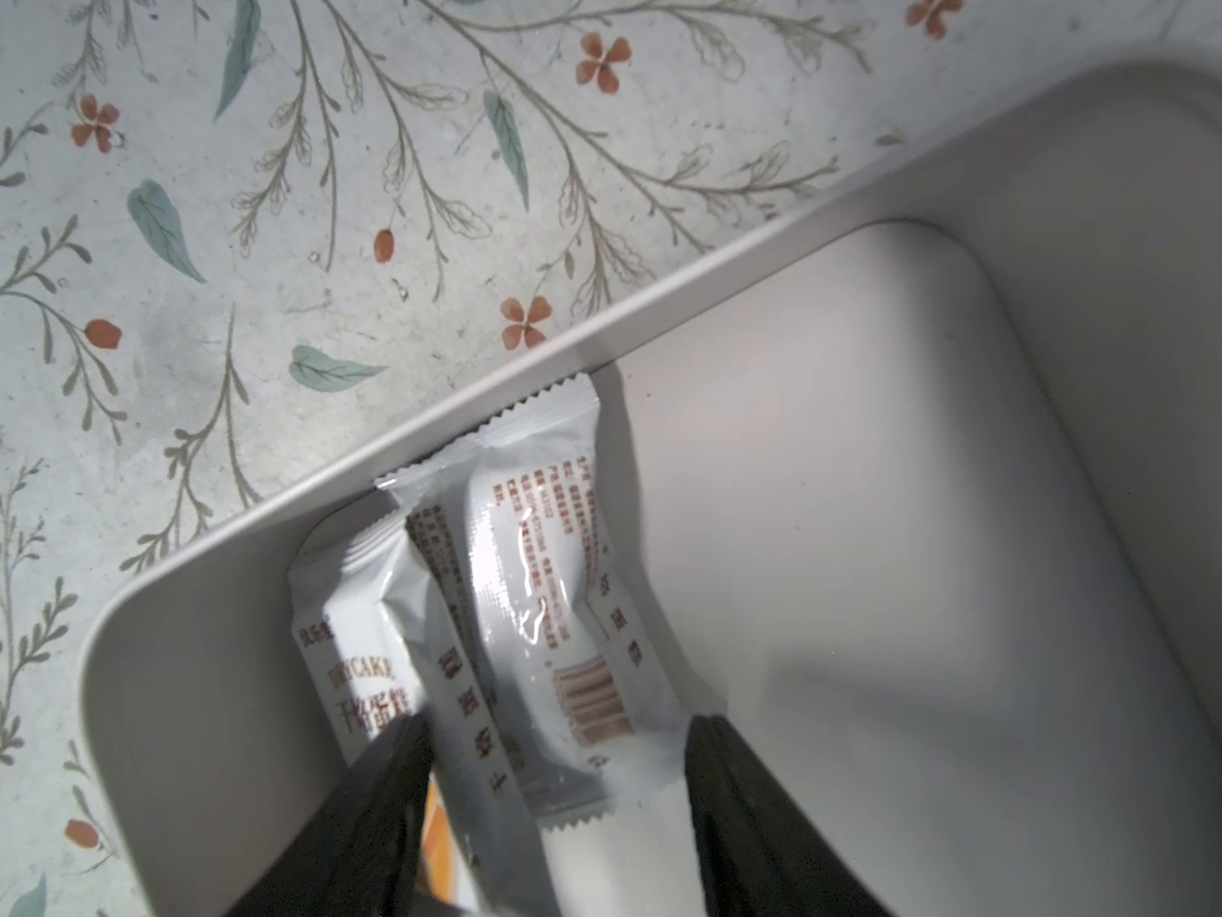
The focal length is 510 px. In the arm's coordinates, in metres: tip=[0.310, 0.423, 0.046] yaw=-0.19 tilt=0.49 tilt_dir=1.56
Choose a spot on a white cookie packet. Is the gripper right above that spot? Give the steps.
White cookie packet: pixel (542, 602)
Where the gripper would land: (568, 727)
Gap right in the image ≈ -0.004 m
Gap up in the image ≈ 0.023 m
Image right, in the arm's axes = (cos(yaw), sin(yaw)) = (cos(-0.19), sin(-0.19)) = (0.982, -0.189)
Image up, in the arm's axes = (-sin(yaw), cos(yaw)) = (0.189, 0.982)
Move = gap right × image right + gap up × image up = -0.004 × (0.982, -0.189) + 0.023 × (0.189, 0.982) = (0.000, 0.023) m
Goal = tip + move = (0.310, 0.423) + (0.000, 0.023) = (0.310, 0.446) m
Distance to move = √(0.000² + 0.023²) = 0.023 m
Lined up (within 0.02 m)? 0.023 ≥ 0.02, so no
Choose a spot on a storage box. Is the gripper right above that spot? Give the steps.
Storage box: pixel (882, 557)
Where the gripper would land: (568, 727)
Gap right in the image ≈ 0.071 m
Gap up in the image ≈ 0.028 m
Image right, in the arm's axes = (cos(yaw), sin(yaw)) = (cos(-0.19), sin(-0.19)) = (0.982, -0.189)
Image up, in the arm's axes = (-sin(yaw), cos(yaw)) = (0.189, 0.982)
Move = gap right × image right + gap up × image up = 0.071 × (0.982, -0.189) + 0.028 × (0.189, 0.982) = (0.075, 0.014) m
Goal = tip + move = (0.310, 0.423) + (0.075, 0.014) = (0.385, 0.437) m
Distance to move = √(0.075² + 0.014²) = 0.076 m
Lined up (within 0.02 m)? 0.076 ≥ 0.02, so no
